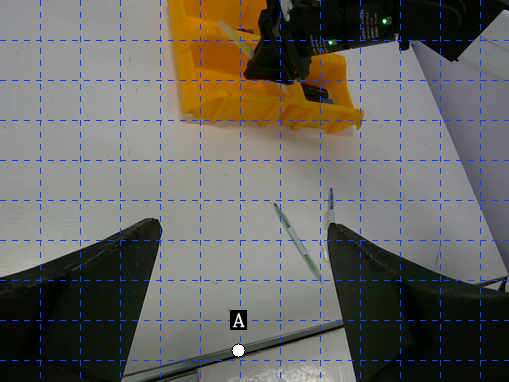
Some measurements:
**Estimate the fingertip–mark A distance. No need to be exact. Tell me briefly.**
Around 30cm to mark A.

